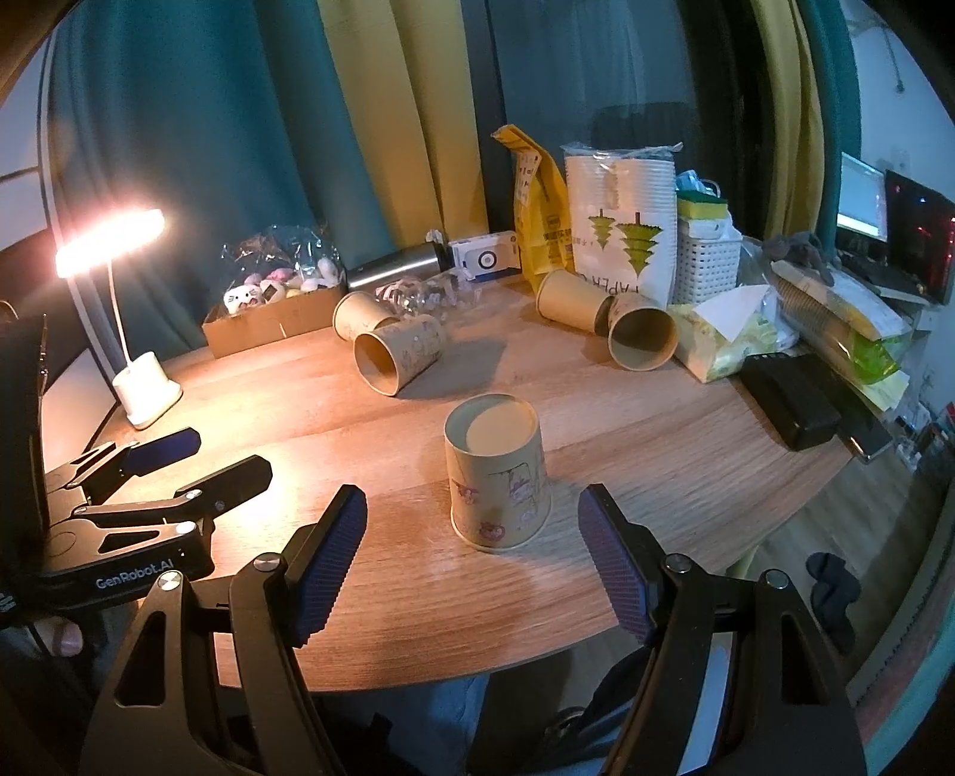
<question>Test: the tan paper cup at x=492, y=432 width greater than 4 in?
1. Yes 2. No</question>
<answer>2.</answer>
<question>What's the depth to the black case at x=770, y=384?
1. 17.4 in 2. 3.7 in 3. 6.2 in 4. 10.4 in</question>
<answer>4.</answer>
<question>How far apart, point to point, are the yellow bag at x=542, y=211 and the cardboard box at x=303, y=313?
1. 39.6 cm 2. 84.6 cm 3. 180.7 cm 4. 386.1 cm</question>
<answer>1.</answer>
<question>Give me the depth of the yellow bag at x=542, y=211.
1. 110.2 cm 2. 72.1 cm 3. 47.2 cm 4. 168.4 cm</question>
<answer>3.</answer>
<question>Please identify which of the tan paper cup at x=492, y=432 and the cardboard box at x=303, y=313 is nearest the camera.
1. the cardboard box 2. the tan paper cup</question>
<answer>2.</answer>
